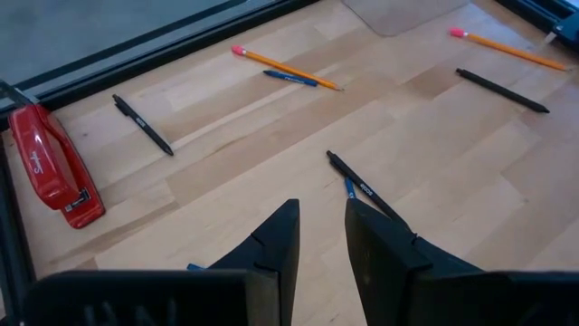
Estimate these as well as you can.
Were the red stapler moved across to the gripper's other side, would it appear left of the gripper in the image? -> No
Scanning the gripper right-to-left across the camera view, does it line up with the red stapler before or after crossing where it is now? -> After
